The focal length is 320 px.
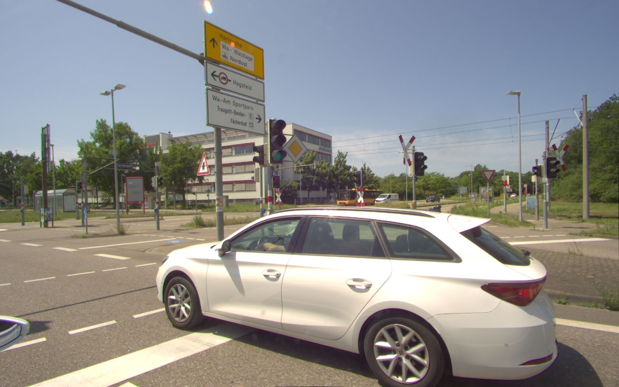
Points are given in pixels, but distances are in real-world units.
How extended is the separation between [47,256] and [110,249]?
1.68m

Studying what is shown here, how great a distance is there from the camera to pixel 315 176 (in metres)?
55.7

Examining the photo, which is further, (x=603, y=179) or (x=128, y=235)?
(x=603, y=179)

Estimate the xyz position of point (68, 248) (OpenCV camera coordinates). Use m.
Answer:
(-8.34, 1.62, 10.92)

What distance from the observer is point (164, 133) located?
70.1m

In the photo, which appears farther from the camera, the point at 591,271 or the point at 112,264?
the point at 112,264

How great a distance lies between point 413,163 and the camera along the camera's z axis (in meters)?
13.7

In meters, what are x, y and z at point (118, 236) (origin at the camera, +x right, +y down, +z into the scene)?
(-9.14, 1.68, 15.08)

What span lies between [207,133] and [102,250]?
2375 inches

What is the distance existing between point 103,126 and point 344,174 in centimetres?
4546

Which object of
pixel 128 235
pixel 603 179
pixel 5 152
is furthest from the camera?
pixel 5 152

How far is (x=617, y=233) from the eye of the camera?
1193 cm

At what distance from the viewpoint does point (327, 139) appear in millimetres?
72647

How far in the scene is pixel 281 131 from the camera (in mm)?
8331

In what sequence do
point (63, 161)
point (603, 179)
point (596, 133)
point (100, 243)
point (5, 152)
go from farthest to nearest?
point (5, 152)
point (63, 161)
point (596, 133)
point (603, 179)
point (100, 243)

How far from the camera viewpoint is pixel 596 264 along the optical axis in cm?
693

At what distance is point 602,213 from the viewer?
24809 millimetres

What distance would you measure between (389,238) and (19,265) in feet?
31.4

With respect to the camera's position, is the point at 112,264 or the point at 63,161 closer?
the point at 112,264

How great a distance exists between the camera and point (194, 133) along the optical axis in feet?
225

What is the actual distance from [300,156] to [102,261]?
6024 mm

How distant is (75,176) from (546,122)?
68.9 m

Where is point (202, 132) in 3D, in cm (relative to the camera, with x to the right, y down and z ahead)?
(-2277, -1366, 6745)
